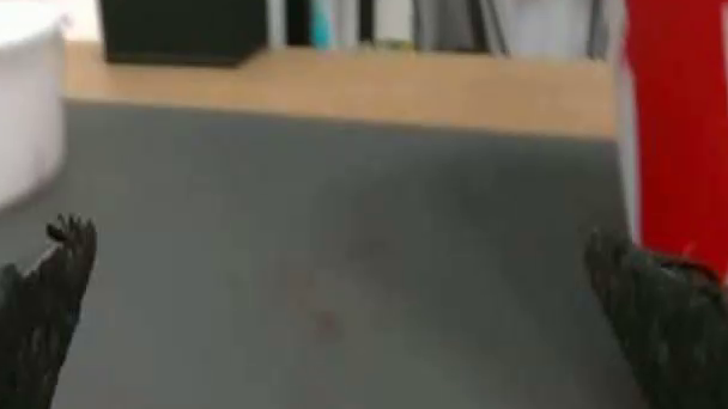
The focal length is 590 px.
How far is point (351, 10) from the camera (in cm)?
155.7
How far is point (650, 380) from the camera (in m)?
0.103
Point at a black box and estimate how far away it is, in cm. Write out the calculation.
Location: (169, 10)
Edges: (101, 11), (266, 11)
Span in pixels = 266 - 101 = 165 px
Physical span ≈ 21.8 cm
Depth = focal length × physical span / span in pixels = 590 × 21.8 / 165 = 78.0 cm
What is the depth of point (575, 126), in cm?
52.8
